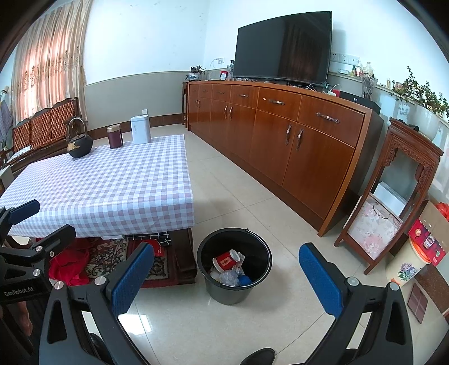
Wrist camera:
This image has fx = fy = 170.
**Question:** What's the 3D distance the black bucket at <256, 266> to the red-and-white cup at <223, 262>? Answer in a sentence.
**Answer:** The vector from the black bucket at <256, 266> to the red-and-white cup at <223, 262> has a length of 0.132 metres.

**Question:** The red-and-white cup: how long? Answer in a sentence.
**Answer:** The real-world length of the red-and-white cup comes to approximately 0.097 metres.

